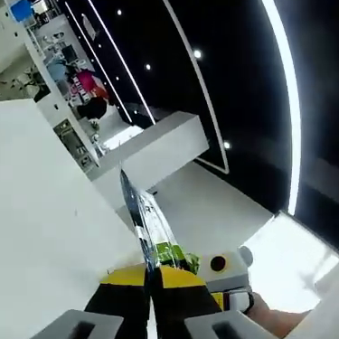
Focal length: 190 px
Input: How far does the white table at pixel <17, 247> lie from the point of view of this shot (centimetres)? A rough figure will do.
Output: 21 centimetres.
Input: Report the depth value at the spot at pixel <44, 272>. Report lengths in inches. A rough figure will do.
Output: 9 inches.
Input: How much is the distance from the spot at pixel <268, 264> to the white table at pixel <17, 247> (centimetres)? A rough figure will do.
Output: 285 centimetres.
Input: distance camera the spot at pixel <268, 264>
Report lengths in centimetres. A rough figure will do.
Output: 220 centimetres.
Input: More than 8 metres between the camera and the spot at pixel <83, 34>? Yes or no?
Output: No.
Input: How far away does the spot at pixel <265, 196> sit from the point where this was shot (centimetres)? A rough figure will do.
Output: 303 centimetres.
